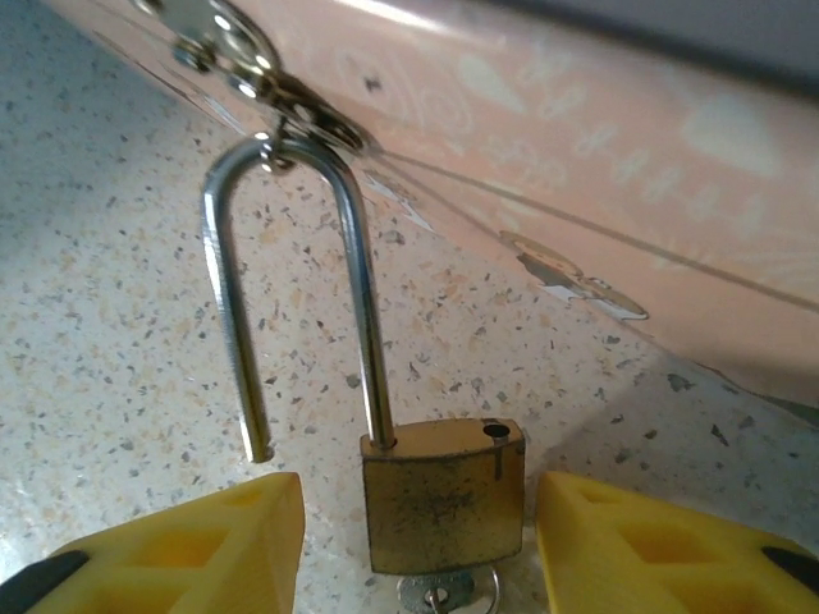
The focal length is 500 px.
1. To point the jaws dead-on at the padlock at pixel column 442, row 479, how much should they move horizontally and vertically in the tool frame in metres?
right by 0.004 and up by 0.008
2. Report the depth value at the padlock at pixel column 442, row 479. [metres] Number only.
0.087
